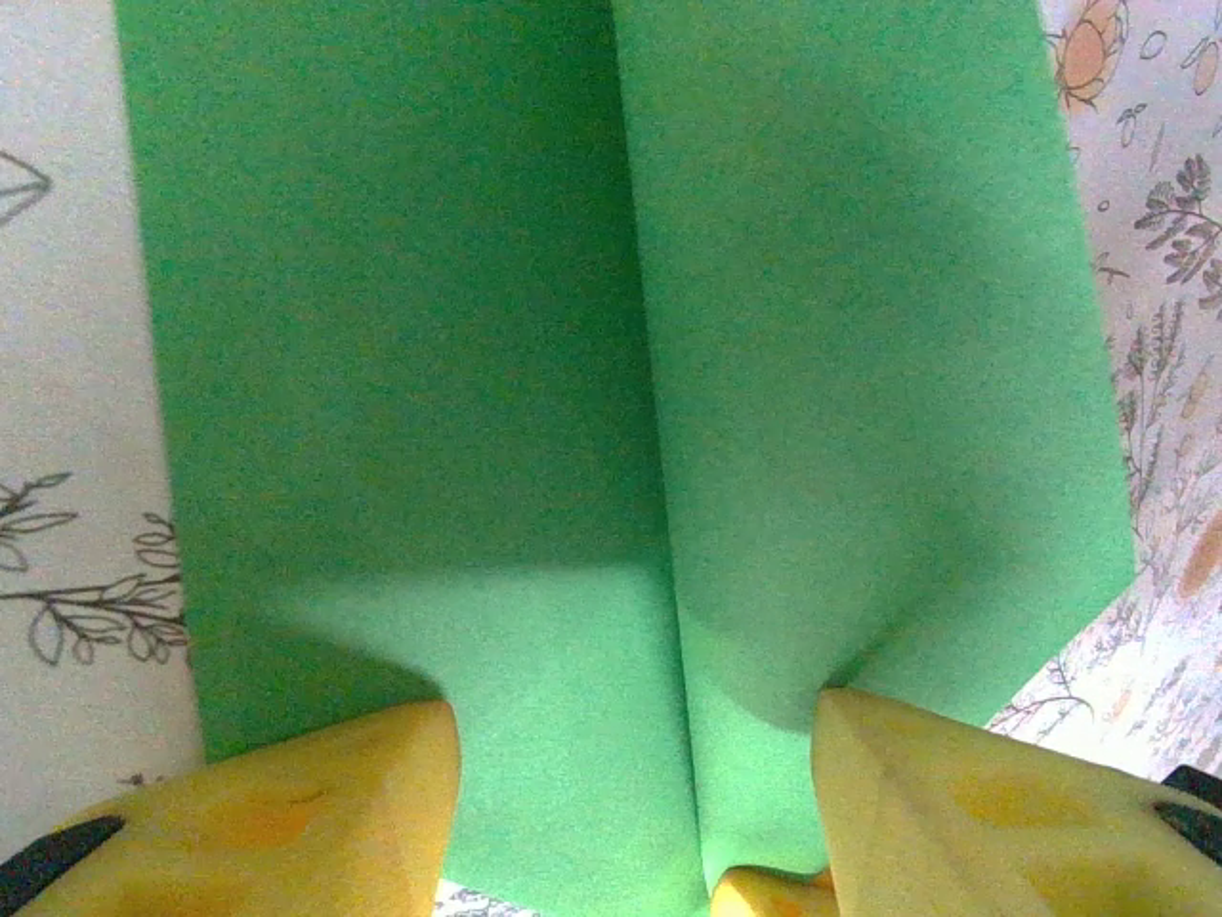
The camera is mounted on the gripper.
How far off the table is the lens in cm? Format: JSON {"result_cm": 7.1}
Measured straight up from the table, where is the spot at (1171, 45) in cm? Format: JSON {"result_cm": 0.0}
